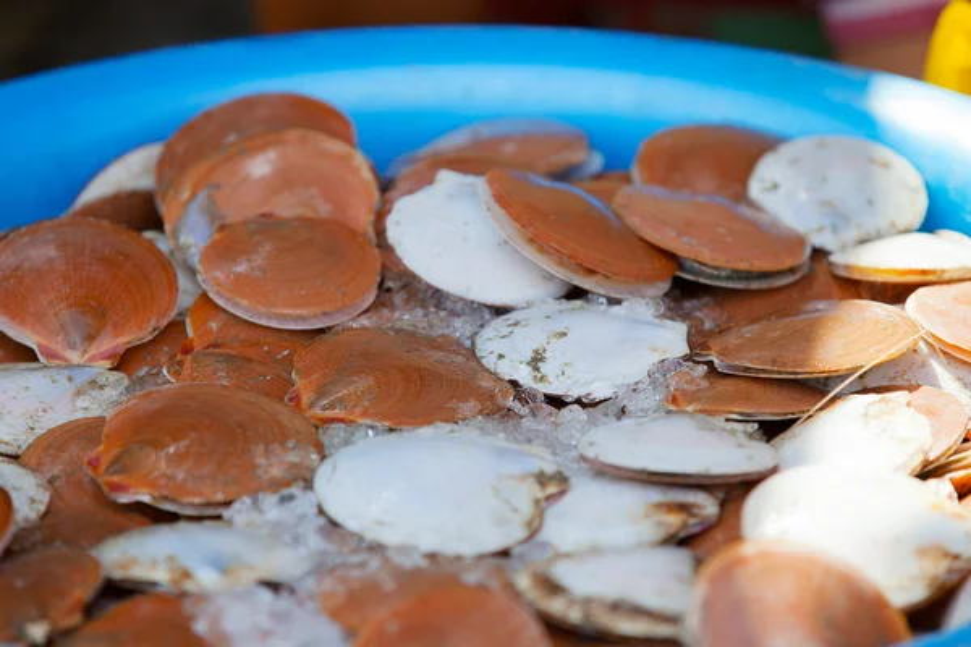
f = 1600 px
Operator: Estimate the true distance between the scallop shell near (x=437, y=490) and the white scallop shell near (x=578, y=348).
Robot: ~123 mm
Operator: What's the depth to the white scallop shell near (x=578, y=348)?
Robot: ~723 mm
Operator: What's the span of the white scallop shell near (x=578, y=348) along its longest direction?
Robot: ~95 mm
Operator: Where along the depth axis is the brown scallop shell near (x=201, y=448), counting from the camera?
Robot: ~641 mm
